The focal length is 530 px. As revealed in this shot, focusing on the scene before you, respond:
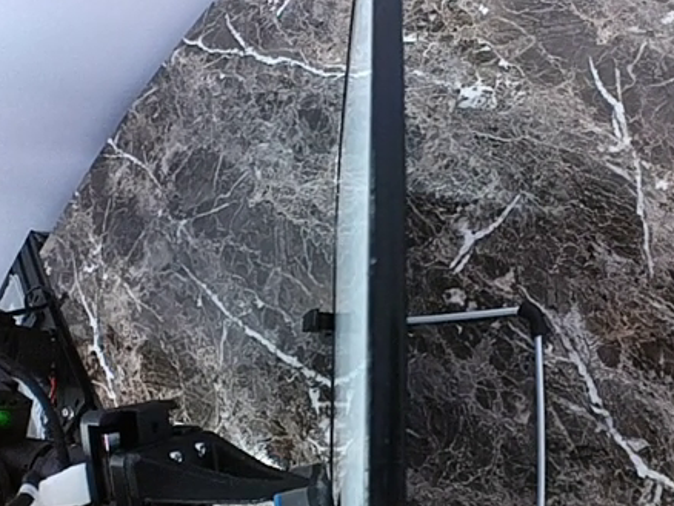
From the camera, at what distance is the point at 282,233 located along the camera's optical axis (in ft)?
1.458

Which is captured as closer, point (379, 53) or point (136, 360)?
point (379, 53)

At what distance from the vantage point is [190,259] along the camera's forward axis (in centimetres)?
49.5

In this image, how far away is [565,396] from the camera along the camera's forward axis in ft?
0.978

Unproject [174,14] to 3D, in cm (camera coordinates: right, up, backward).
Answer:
(-21.9, 31.4, -62.9)

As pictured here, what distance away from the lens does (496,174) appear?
1.185 feet

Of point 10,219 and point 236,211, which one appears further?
point 10,219

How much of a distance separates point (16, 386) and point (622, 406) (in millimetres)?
384

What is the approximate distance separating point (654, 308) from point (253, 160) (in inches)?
14.25

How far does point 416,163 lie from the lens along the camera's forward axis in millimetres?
397

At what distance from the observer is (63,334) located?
1.880 feet

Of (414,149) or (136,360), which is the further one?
(136,360)

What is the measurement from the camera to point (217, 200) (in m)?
0.497

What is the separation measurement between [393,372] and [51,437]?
0.866 ft

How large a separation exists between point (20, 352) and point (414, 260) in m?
0.448

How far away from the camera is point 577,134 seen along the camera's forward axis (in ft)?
1.105

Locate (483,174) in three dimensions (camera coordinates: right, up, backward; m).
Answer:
(0.105, 0.057, -0.366)
